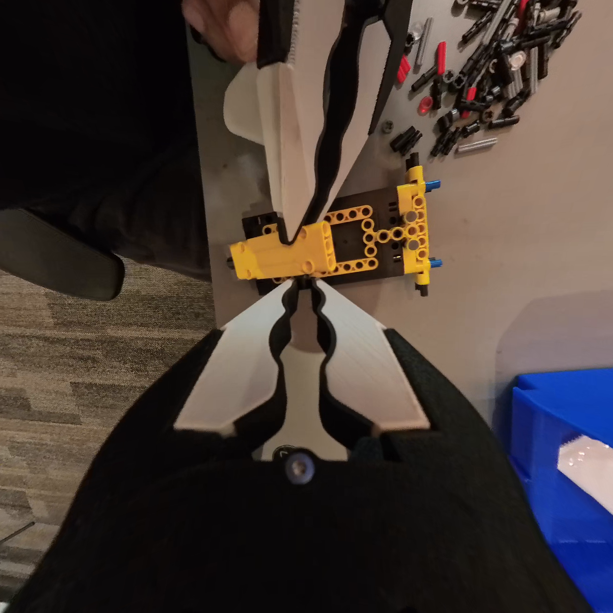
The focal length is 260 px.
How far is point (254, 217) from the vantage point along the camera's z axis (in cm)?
17.7

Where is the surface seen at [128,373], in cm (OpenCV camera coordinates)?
(-81.1, 30.4, 116.9)

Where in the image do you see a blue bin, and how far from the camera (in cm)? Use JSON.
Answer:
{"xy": [535, 441], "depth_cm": 17.1}

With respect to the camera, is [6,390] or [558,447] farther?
[6,390]

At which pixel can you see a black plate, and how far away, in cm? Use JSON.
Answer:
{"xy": [351, 280], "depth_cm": 18.2}

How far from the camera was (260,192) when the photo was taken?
197 millimetres

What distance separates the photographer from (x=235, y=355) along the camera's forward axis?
0.085m

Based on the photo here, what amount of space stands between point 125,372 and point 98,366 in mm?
132

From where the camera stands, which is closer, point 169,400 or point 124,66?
point 169,400

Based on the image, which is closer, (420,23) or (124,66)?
(420,23)

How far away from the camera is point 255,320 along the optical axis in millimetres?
101

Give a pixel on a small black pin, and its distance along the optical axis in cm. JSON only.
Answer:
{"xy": [304, 278], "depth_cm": 14.1}

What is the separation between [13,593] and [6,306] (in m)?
2.162

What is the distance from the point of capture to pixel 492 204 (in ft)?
0.594

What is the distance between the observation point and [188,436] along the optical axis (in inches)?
2.43

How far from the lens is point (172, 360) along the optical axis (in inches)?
44.17

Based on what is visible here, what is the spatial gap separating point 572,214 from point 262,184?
21.9cm

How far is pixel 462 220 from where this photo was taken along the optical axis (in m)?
0.186

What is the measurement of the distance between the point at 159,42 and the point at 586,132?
31.5 cm

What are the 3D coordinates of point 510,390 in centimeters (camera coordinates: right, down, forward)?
(17.1, 7.1, 21.6)
